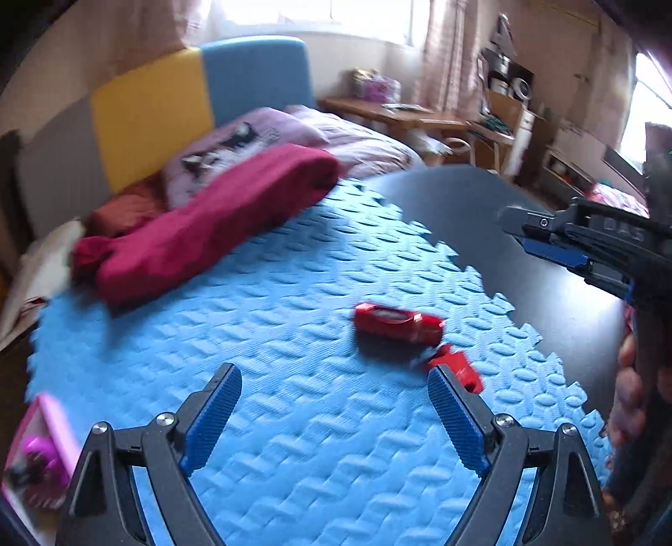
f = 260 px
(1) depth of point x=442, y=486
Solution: 5.0 in
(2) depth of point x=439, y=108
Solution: 45.6 in
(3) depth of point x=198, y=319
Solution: 8.3 in
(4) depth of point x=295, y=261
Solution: 10.2 in
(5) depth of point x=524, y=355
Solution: 7.6 in
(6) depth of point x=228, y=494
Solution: 4.8 in
